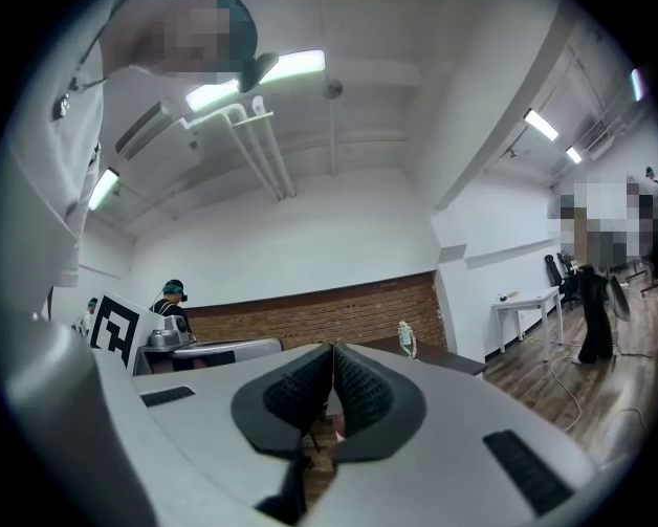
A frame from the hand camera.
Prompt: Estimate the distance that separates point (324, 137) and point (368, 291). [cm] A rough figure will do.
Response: 226 cm

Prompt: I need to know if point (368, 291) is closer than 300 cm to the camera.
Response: Yes

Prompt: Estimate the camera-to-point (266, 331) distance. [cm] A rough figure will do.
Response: 196 cm

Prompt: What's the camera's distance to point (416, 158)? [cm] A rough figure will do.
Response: 187 cm

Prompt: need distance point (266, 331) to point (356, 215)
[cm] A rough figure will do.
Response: 203 cm

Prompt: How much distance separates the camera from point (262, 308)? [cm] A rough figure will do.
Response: 204 cm

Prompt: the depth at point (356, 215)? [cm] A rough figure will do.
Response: 215 cm

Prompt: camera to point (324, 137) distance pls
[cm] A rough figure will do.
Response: 191 cm

